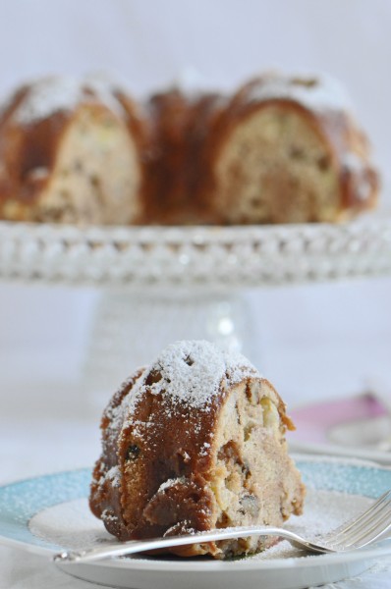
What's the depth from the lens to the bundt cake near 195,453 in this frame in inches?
I'd estimate 29.5 in.
